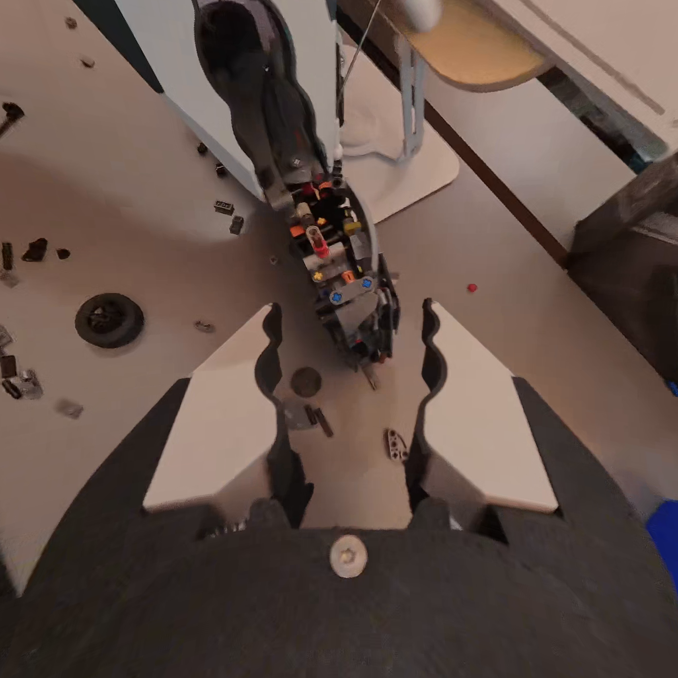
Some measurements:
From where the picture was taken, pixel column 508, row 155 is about 356 mm away.
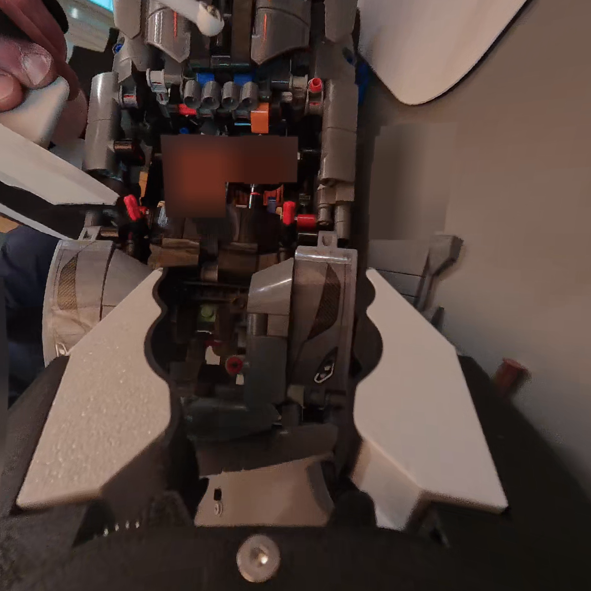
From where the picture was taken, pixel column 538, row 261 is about 117 mm away.
